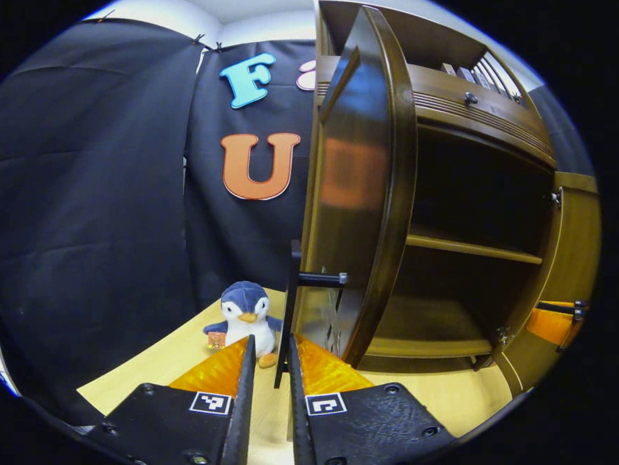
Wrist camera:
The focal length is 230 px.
From the viewpoint of this photo, the plush penguin at (244, 324) is 41 centimetres away.
The distance between the camera and the point at (159, 217) comes out to 66 centimetres.
From where the picture was taken, the point at (219, 152) is about 78 centimetres away.
The point at (211, 192) has a depth from the camera of 80 centimetres.
